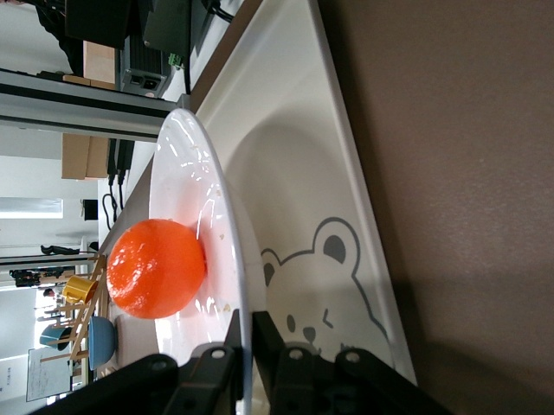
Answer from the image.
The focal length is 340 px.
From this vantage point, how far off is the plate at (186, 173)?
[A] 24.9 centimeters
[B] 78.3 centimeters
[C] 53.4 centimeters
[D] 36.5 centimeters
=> [A] 24.9 centimeters
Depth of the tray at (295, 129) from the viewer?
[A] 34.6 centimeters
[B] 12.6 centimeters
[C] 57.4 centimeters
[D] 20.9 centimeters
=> [D] 20.9 centimeters
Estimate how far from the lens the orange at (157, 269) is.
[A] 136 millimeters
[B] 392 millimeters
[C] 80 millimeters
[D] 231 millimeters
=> [D] 231 millimeters
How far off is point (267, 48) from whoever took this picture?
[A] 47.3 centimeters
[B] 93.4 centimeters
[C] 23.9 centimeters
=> [C] 23.9 centimeters
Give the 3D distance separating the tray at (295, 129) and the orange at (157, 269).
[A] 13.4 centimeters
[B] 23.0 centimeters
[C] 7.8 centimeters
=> [A] 13.4 centimeters
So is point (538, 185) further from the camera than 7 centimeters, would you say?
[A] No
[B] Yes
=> [B] Yes
